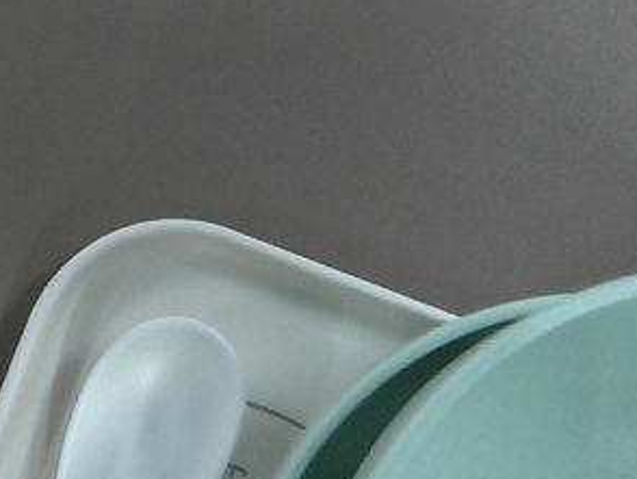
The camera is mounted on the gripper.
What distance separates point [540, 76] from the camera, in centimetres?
Roughly 26 cm.

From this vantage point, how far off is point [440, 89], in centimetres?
About 25 cm.

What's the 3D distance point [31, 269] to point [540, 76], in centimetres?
Roughly 13 cm.

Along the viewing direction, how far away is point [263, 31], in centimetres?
Looks like 24 cm.

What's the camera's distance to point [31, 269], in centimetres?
Maybe 23 cm.

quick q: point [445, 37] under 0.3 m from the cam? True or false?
true

